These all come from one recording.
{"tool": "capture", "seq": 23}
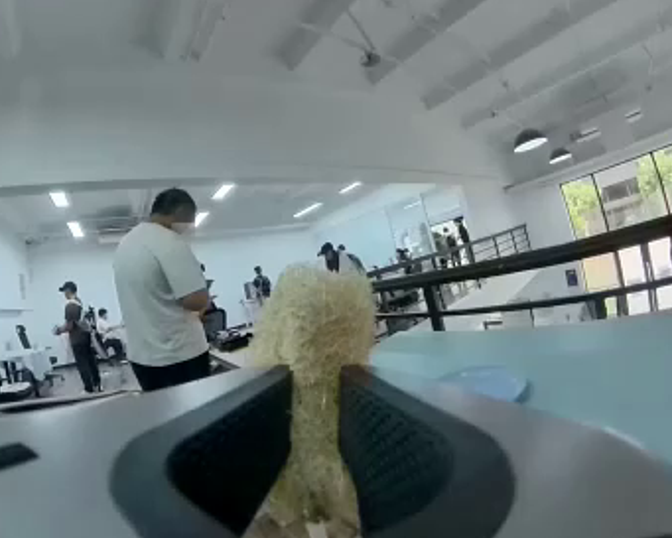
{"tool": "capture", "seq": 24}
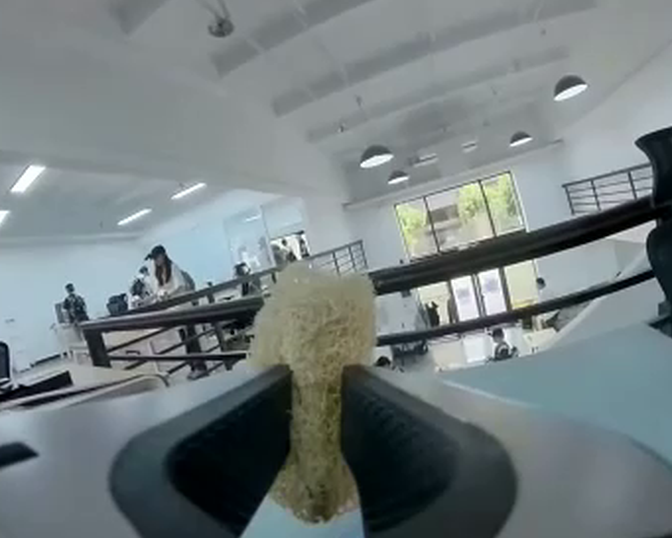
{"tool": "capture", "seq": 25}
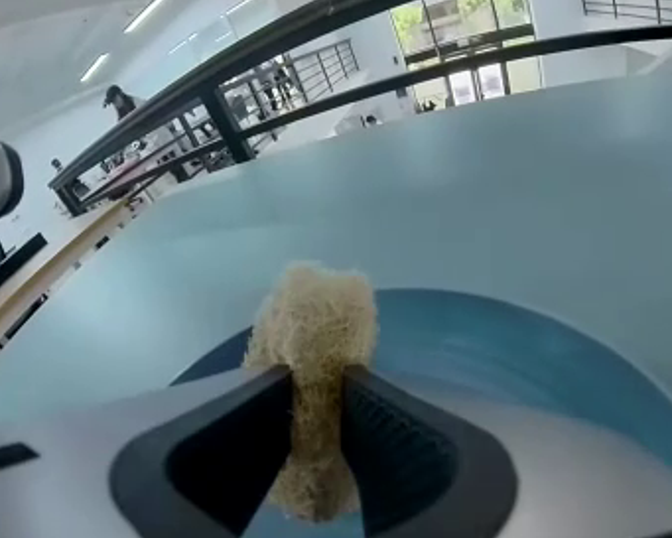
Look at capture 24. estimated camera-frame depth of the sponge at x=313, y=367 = 0.11 m.
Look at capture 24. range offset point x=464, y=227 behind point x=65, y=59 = 5.21 m.
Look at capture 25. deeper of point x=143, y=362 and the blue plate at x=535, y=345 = Point x=143, y=362.
